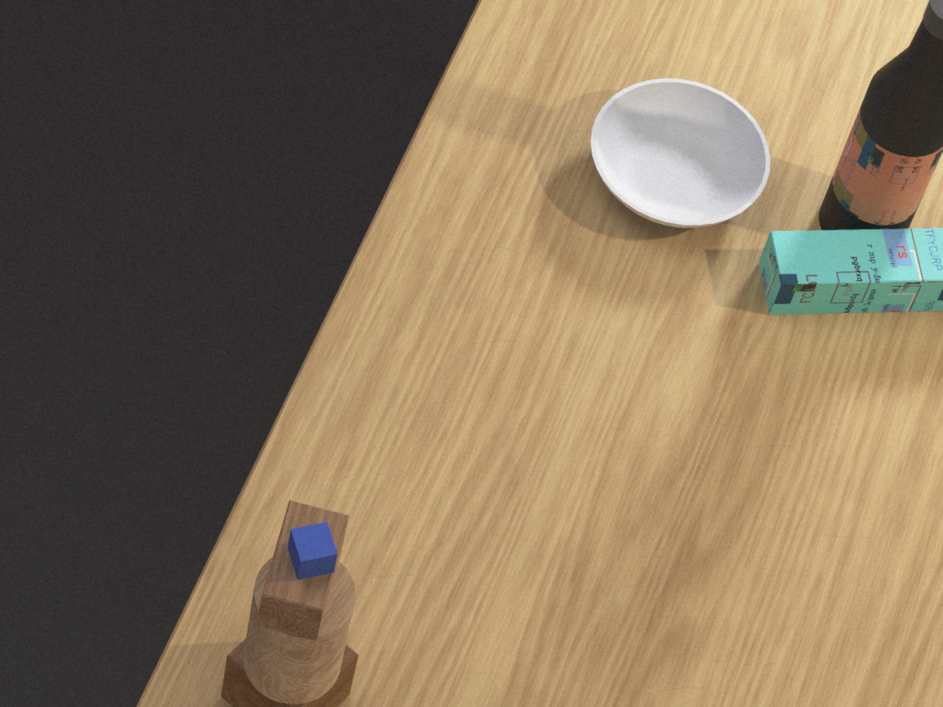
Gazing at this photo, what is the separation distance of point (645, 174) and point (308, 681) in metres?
0.493

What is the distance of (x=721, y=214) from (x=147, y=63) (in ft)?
4.322

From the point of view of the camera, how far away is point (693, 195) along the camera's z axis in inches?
80.01

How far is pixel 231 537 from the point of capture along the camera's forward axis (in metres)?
1.847

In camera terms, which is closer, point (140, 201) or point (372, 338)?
point (372, 338)

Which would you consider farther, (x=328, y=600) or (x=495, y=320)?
(x=495, y=320)

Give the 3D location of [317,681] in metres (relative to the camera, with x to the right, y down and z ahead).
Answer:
(-0.087, 0.185, 1.714)

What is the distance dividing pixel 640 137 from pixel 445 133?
13.2cm

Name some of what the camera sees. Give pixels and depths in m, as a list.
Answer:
- bowl (680,152): 2.050 m
- block (282,585): 1.638 m

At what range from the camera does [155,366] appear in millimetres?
3007

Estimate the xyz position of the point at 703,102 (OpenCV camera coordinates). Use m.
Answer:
(0.157, -0.170, 2.055)

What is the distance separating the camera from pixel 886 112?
1913mm

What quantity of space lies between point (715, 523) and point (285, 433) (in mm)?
275

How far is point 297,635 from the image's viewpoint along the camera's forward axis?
1662mm

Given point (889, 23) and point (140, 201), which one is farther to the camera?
point (140, 201)

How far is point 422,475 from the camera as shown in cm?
188.9

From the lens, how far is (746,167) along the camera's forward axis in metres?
2.037

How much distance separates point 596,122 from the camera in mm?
2021
